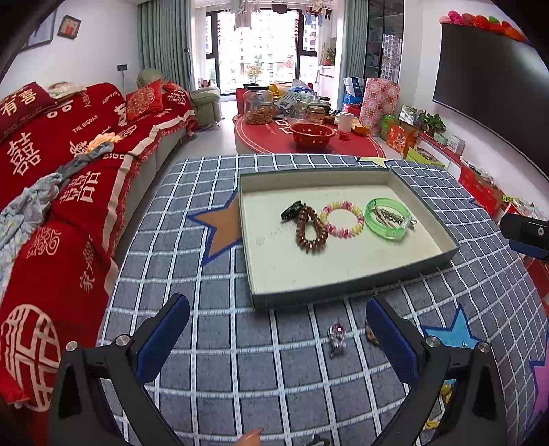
Query: what depth is the shallow grey tray at 350,285 at
Measure in centimetres. Leave out the unit.
Result: 19.6
Query: What's the z-distance of the red round table at 267,139 from the camera in centimetres? Leave out the unit.
Result: 84.9
Query: From the black clip at 292,210, how far is the shallow grey tray at 350,285 in centimetres? Leave out the unit.
Result: 13.2
Query: How far is the spot at pixel 362,112 located from the red round table at 267,139 in centimetres? Leave out the unit.
Result: 199.8
